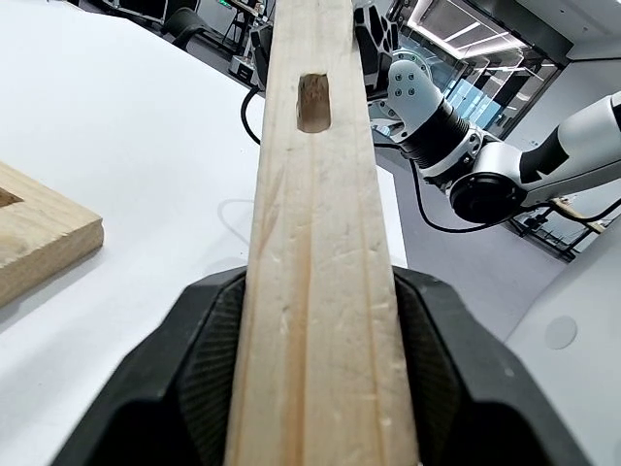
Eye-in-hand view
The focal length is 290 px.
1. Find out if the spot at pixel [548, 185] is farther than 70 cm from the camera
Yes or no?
No.
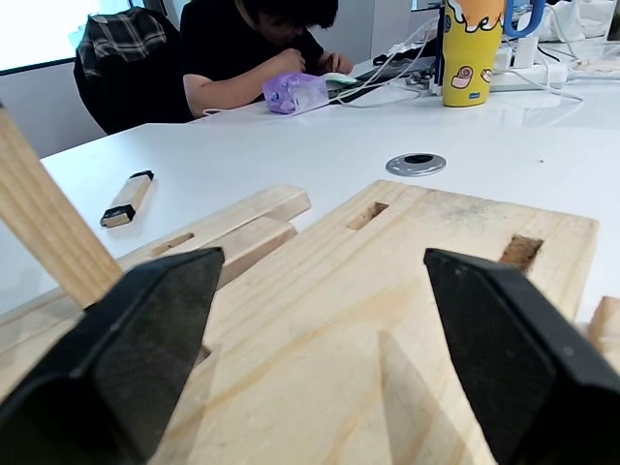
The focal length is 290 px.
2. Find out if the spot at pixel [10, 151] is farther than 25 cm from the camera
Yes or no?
No.
